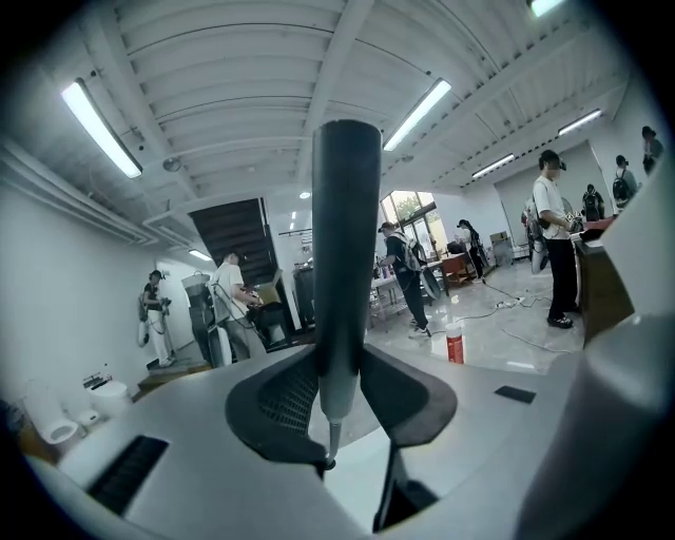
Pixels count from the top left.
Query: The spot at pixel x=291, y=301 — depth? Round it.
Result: The spot at pixel x=291, y=301 lies at roughly 3.8 meters from the camera.
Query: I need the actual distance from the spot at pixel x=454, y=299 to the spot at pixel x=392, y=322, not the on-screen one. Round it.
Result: The 3D distance between the spot at pixel x=454, y=299 and the spot at pixel x=392, y=322 comes to 2.1 meters.
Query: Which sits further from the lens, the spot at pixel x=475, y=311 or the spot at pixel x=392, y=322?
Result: Checking the spot at pixel x=392, y=322 against the spot at pixel x=475, y=311, the farther from the camera turns out to be the spot at pixel x=392, y=322.
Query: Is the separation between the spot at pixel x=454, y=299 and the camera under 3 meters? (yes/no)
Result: no
